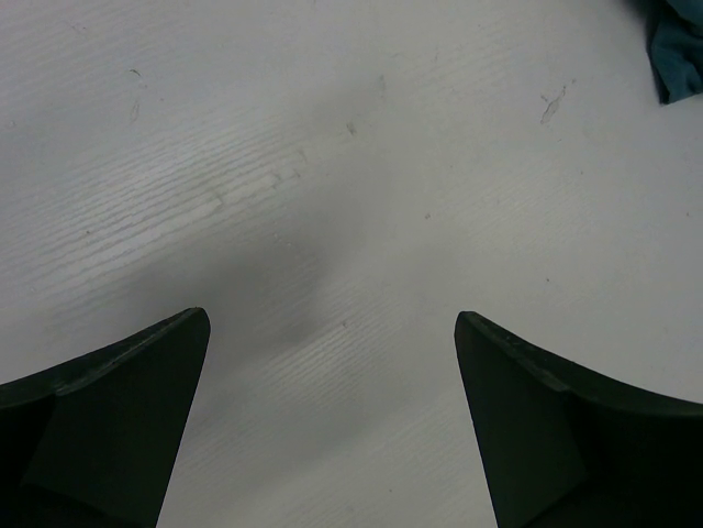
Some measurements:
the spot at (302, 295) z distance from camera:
0.218 m
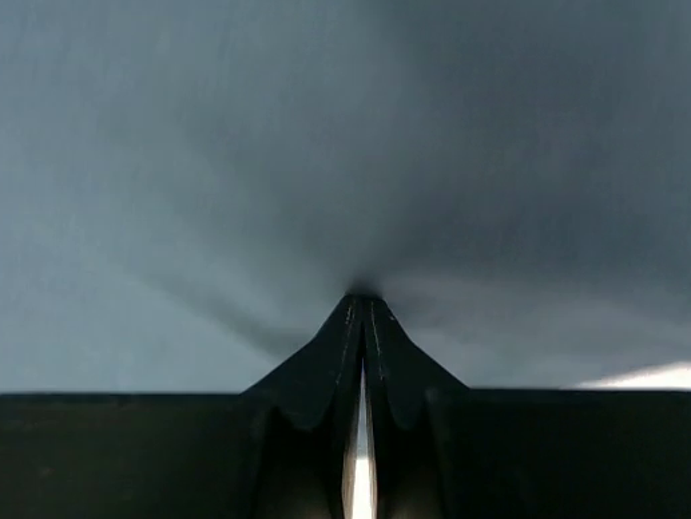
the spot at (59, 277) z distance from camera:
0.160 m
